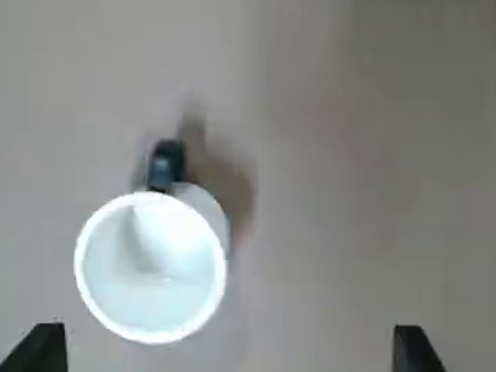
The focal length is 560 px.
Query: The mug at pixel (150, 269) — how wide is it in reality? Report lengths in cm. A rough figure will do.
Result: 12 cm wide.
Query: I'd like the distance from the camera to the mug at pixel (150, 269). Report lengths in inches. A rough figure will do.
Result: That's 17 in.
